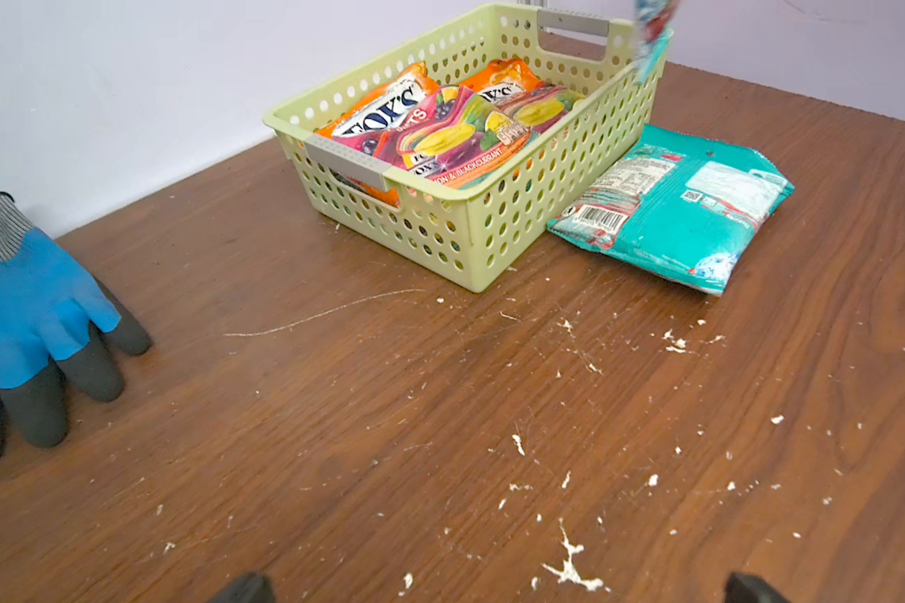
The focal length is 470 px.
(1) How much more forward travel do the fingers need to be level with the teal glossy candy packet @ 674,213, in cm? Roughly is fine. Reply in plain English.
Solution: About 27cm along the axis.
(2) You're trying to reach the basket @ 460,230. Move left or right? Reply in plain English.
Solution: Easy: left.
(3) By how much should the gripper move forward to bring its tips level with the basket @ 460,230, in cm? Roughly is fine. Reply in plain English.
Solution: Roughly 23cm ahead of the tips.
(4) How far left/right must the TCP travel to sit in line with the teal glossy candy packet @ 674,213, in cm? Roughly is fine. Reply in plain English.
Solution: Roughly 13cm to the right.
